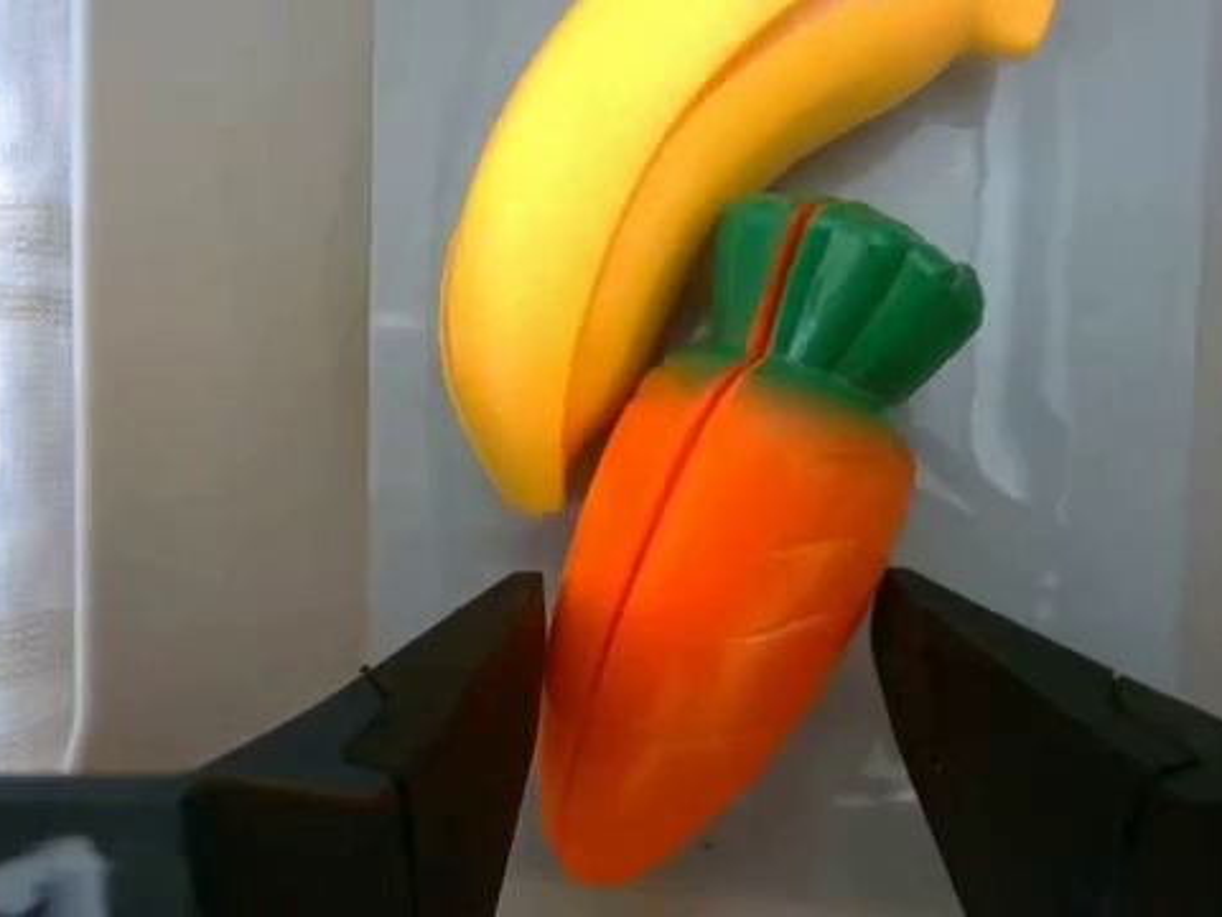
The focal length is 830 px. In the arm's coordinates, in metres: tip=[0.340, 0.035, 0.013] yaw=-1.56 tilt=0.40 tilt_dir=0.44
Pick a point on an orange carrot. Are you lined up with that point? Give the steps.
Orange carrot: pixel (716, 587)
Spot straight below the gripper: (708, 604)
Error right in the picture ≈ 0.002 m
Error up in the picture ≈ 0.006 m
Picture right, in the arm's axes = (cos(yaw), sin(yaw)) = (cos(-1.56), sin(-1.56)) = (0.011, -1.000)
Picture up, in the arm's axes = (-sin(yaw), cos(yaw)) = (1.000, 0.011)
Move = error right * picture right + error up * picture up = 0.002 * (0.011, -1.000) + 0.006 * (1.000, 0.011) = (0.006, -0.002) m
Goal = tip + move = (0.340, 0.035) + (0.006, -0.002) = (0.346, 0.033) m
Distance to move = sqrt(0.006^2 + (-0.002)^2) = 0.006 m
Lined up (within 0.02 m)? 0.006 < 0.02, so yes
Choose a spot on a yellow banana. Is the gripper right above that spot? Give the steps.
Yellow banana: pixel (602, 230)
Spot straight below the gripper: (708, 604)
Error right in the picture ≈ -0.012 m
Error up in the picture ≈ 0.045 m
Picture right, in the arm's axes = (cos(yaw), sin(yaw)) = (cos(-1.56), sin(-1.56)) = (0.011, -1.000)
Picture up, in the arm's axes = (-sin(yaw), cos(yaw)) = (1.000, 0.011)
Move = error right * picture right + error up * picture up = -0.012 * (0.011, -1.000) + 0.045 * (1.000, 0.011) = (0.045, 0.012) m
Goal = tip + move = (0.340, 0.035) + (0.045, 0.012) = (0.385, 0.047) m
Distance to move = sqrt(0.045^2 + 0.012^2) = 0.047 m
Lined up (within 0.02 m)? 0.047 >= 0.02, so no
